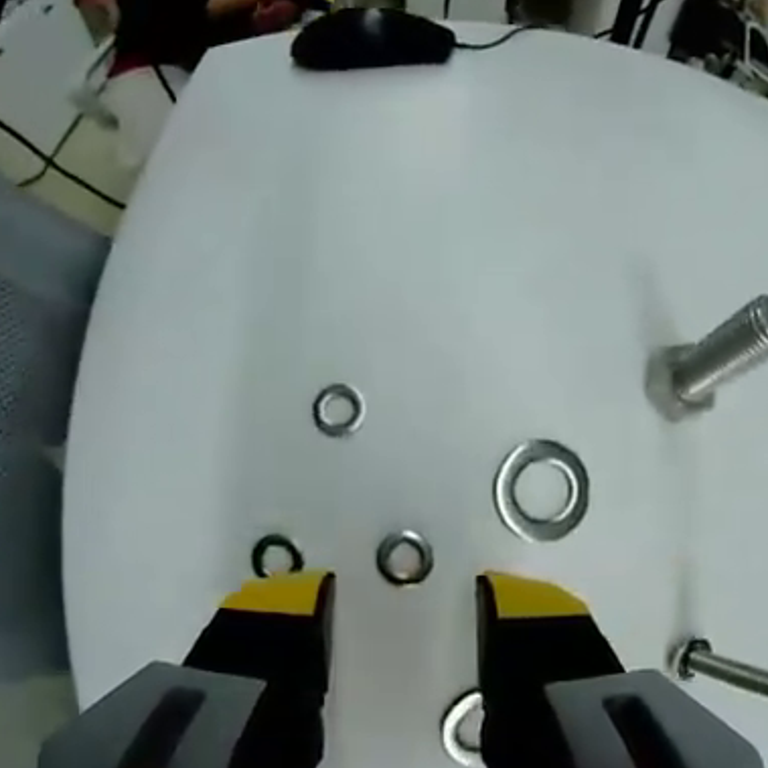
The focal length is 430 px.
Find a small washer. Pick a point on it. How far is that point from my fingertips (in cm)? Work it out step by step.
Where the fingertips would meet: at (397, 587), depth ~ 12.5 cm
Small washer: at (414, 542), depth ~ 13.5 cm
Ahead = object depth - fingertip depth = 13.5 - 12.5 = 1.0 cm
Right of the fingertips ~ 0.6 cm
Down from the fingertips ~ -1.2 cm
Straight-line distance = sqrt(ahead**2 + right**2 + down**2) = sqrt(1.0**2 + 0.6**2 + (-1.2)**2) = 1.7 cm
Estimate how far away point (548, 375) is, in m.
0.152
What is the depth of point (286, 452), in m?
0.147
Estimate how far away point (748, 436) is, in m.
0.138
